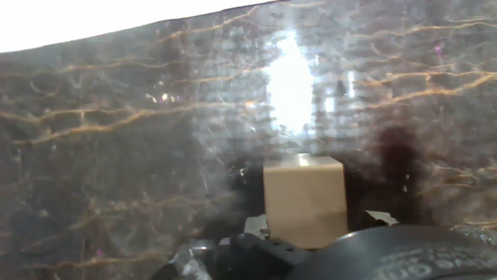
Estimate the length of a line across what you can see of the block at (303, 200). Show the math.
Physical size ≈ 4.1 cm
Edge pixels: (265, 203), (345, 198)
Size in pixels = √((345 − 265)² + (203 − 198)²) = 80 px
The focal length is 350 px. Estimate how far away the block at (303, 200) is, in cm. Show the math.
Distance = focal length × physical size ÷ size in pixels = 350 × 4.1 ÷ 80 = 17.9 cm
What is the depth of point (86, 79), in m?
0.26
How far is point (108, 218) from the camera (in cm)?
25.7
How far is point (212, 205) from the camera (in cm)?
25.3
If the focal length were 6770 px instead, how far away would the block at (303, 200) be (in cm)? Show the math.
Distance = focal length × physical size ÷ size in pixels = 6770 × 4.1 ÷ 80 = 347.0 cm
